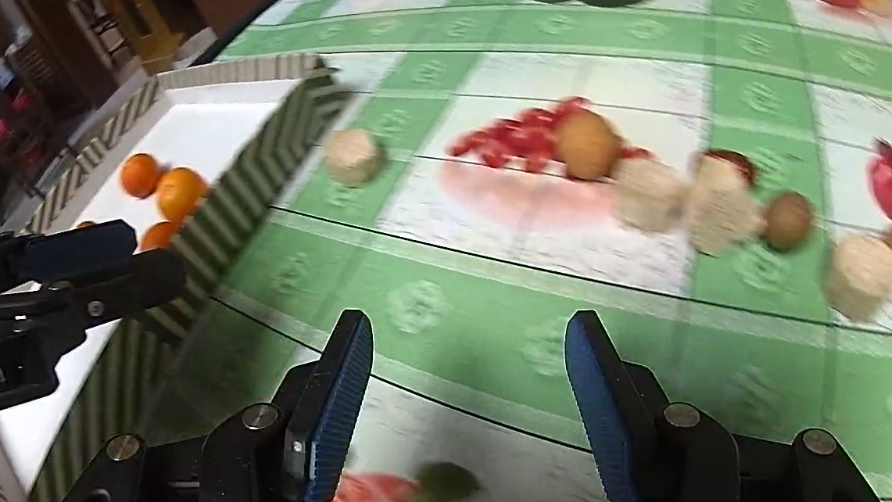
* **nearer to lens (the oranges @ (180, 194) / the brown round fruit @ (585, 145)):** the brown round fruit
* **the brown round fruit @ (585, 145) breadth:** 2.6 cm
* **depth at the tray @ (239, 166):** 22.3 cm
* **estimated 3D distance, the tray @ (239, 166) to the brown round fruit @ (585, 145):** 16.4 cm
